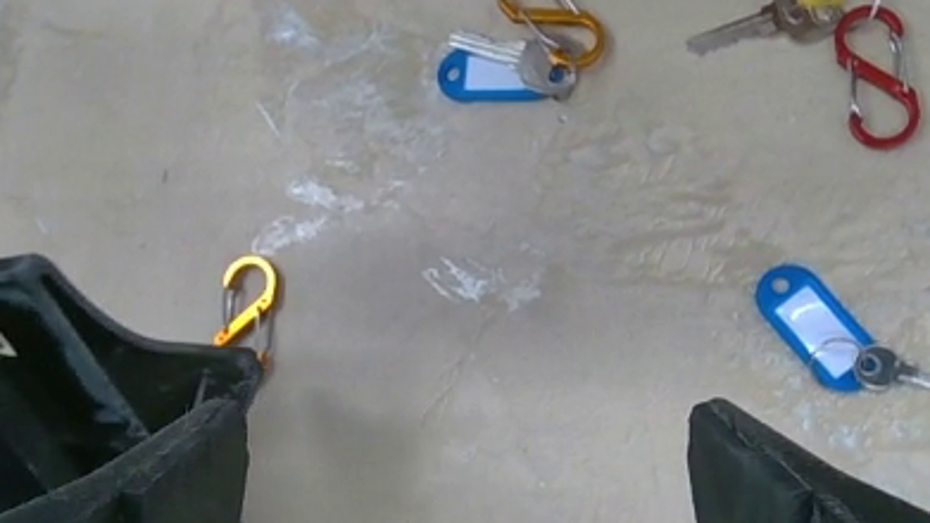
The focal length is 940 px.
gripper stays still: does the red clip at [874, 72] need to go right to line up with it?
no
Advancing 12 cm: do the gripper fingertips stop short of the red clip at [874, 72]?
yes
